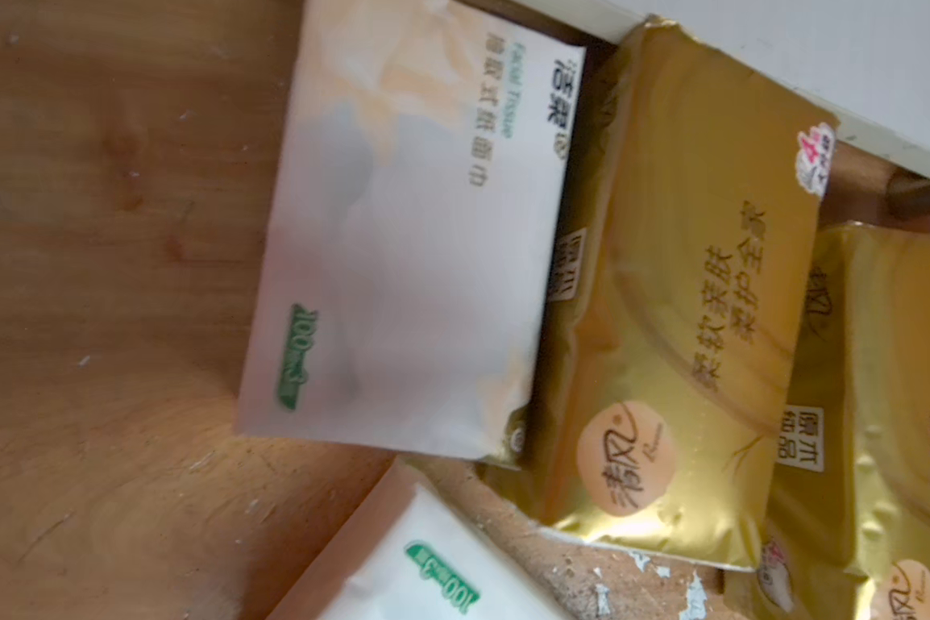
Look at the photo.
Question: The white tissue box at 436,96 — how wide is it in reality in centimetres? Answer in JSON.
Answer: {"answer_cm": 8.5}

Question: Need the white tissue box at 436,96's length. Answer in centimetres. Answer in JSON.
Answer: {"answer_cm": 12.8}

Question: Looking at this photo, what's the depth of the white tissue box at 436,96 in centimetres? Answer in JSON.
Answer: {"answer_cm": 16.2}

